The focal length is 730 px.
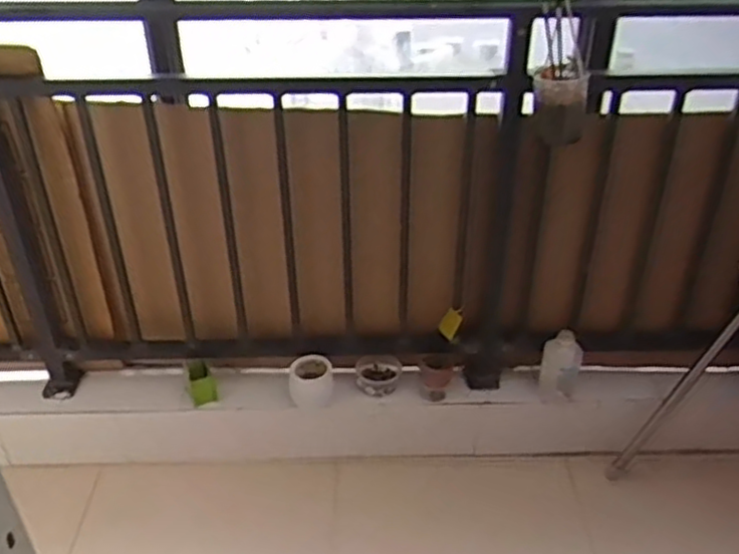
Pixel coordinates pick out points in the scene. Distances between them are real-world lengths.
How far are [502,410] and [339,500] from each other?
50.7 centimetres

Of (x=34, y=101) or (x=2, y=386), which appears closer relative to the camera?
(x=34, y=101)

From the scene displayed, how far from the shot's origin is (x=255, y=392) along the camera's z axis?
1795mm

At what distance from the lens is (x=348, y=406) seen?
1807 mm

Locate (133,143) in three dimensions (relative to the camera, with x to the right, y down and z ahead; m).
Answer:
(-0.493, -0.280, 1.528)

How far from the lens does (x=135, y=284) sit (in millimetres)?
1744

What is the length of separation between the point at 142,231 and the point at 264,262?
0.287m

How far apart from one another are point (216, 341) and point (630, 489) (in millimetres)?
1116

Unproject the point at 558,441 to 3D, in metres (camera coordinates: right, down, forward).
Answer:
(0.480, 0.417, 1.857)

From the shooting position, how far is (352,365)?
6.002 ft

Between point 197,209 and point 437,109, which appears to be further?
point 197,209

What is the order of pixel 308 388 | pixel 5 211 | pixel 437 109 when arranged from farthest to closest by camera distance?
pixel 308 388 → pixel 5 211 → pixel 437 109

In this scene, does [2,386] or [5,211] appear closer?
[5,211]

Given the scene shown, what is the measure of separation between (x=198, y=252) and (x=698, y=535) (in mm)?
1446

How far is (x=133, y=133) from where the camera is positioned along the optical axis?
59.54 inches

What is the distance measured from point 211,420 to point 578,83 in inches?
46.43

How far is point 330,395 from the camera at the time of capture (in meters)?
1.797

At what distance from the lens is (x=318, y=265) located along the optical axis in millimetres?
1738

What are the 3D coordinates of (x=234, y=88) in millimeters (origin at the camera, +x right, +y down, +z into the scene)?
(-266, -371, 1444)

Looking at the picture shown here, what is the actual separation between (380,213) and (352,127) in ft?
0.727

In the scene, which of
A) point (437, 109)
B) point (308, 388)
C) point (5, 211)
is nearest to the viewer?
point (437, 109)

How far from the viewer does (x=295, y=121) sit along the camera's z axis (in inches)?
59.20

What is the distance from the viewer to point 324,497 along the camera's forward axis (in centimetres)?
196.6
